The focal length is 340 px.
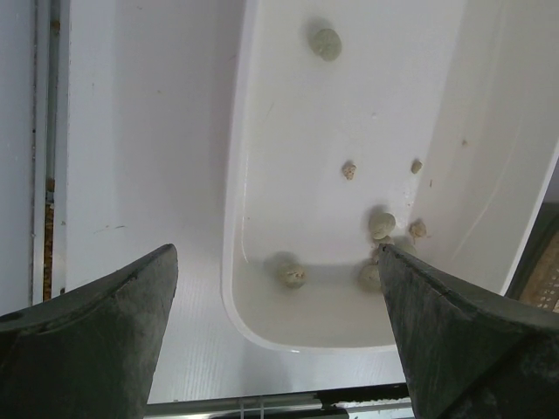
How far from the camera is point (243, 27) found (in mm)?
310

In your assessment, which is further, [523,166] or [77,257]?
[523,166]

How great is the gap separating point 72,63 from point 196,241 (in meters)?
0.195

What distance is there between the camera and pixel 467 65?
386mm

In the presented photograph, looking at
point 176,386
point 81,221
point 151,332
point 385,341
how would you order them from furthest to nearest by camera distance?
point 176,386 → point 385,341 → point 81,221 → point 151,332

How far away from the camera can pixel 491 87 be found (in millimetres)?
402

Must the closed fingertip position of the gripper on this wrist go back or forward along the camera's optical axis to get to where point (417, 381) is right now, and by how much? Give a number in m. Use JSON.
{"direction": "back", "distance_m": 0.042}

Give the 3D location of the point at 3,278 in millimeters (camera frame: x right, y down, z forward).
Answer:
(-248, 61, 300)

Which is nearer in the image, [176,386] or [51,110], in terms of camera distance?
[51,110]

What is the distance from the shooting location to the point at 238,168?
337 millimetres

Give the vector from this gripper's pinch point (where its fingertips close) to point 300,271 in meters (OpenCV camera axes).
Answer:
(0.024, 0.054, 0.249)

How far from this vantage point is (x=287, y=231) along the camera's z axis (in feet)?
1.260

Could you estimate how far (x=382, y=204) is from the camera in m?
0.407

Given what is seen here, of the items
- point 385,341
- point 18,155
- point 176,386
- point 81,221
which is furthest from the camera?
point 176,386

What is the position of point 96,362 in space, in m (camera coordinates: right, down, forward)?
(-0.047, 0.038, 0.085)

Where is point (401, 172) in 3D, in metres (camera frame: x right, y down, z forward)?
(0.141, -0.045, 0.402)

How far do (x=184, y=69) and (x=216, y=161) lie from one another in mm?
90

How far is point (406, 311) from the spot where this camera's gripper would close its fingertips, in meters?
0.058

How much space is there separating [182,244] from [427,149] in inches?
11.88

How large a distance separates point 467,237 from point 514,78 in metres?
0.199

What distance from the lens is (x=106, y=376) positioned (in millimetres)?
90

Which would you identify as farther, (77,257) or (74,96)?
(77,257)

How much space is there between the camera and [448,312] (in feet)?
0.285

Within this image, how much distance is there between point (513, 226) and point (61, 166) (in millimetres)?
479

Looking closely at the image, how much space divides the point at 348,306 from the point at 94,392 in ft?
1.143

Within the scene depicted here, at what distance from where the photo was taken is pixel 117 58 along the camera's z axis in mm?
294

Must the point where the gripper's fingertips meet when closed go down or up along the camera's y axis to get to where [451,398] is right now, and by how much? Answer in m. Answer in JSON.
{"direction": "down", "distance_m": 0.030}
